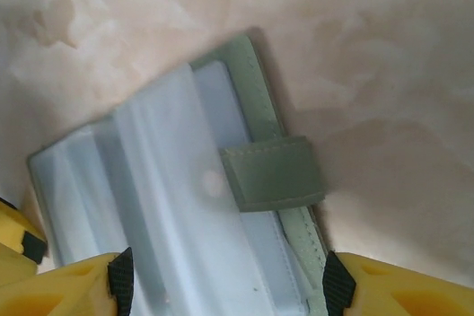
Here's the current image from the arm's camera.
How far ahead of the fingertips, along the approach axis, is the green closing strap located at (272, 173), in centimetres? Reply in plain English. Counting only the direction the gripper points, the green closing strap located at (272, 173) is ahead of the jaw tips by 2.4 cm.
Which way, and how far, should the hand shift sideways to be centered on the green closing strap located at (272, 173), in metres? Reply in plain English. Lining my fingers up with the green closing strap located at (272, 173) takes a sideways move of 0.014 m right.
